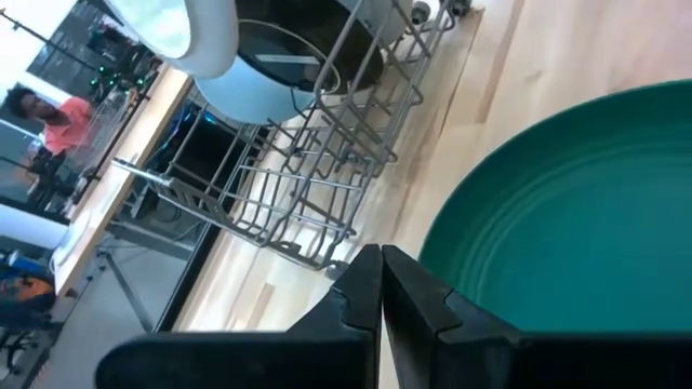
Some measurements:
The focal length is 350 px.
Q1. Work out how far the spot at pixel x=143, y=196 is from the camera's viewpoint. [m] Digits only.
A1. 2.13

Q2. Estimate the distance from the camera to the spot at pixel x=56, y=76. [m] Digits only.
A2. 2.72

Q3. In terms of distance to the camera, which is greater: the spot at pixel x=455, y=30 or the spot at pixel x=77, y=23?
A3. spot at pixel x=77, y=23

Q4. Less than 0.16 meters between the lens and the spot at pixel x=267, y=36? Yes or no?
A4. No

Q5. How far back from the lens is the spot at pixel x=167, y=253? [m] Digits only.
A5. 2.04

